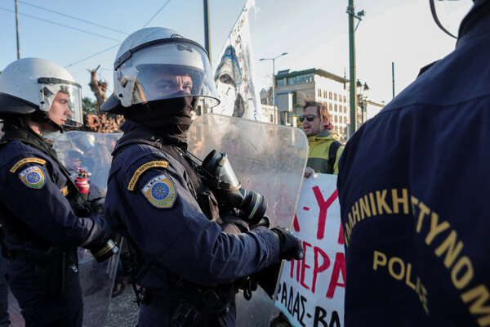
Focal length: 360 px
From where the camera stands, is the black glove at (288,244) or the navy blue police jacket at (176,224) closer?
navy blue police jacket

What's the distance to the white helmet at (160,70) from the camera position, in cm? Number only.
116.6

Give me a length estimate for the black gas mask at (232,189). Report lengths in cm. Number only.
26.3

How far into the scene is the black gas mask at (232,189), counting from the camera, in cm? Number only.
114.0

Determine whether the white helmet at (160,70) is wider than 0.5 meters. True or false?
false

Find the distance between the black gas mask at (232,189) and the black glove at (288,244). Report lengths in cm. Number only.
24.7

